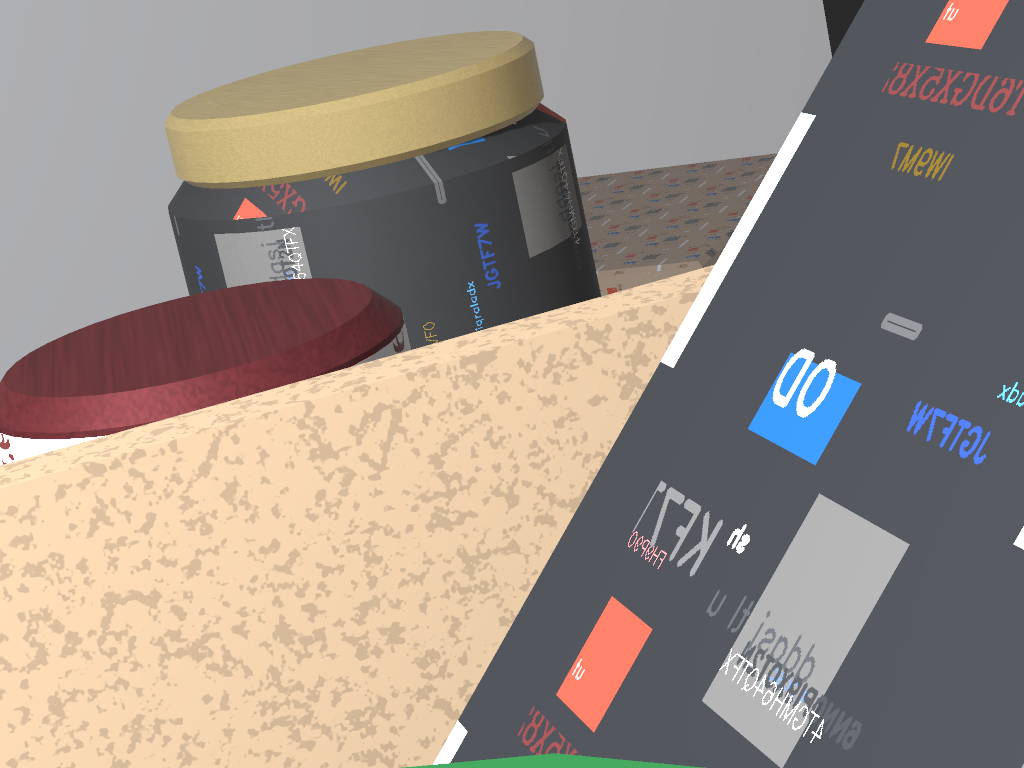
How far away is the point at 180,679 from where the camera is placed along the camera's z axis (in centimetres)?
31.6

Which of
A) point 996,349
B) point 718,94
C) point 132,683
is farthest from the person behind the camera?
point 718,94

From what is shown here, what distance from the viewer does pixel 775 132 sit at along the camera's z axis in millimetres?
3366

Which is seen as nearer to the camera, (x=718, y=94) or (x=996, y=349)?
(x=996, y=349)

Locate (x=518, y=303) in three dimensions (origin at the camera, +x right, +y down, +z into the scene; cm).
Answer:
(0.1, -1.7, 48.0)

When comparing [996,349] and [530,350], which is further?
[530,350]

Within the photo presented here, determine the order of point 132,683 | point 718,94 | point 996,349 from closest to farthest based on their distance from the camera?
point 996,349
point 132,683
point 718,94

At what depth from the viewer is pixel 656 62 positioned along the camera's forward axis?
3.262m

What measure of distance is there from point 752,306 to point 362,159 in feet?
0.675

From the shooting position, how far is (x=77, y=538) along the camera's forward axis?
30.8 cm

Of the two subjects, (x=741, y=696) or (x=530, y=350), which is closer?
(x=741, y=696)

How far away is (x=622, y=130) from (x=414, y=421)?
2.963m

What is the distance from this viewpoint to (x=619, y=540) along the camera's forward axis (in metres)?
0.273

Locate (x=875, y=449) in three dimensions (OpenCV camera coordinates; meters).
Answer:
(0.037, 0.007, 0.234)

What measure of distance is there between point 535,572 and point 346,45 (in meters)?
2.776

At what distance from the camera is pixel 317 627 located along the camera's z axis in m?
0.320

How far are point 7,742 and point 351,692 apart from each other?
0.155 feet

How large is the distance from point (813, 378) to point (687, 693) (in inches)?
1.46

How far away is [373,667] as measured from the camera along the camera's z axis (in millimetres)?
324

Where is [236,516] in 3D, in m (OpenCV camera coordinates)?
(-0.037, 0.018, 0.314)

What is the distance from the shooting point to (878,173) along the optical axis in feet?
0.856

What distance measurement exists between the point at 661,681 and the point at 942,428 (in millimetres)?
45

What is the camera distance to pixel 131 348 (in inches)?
14.06
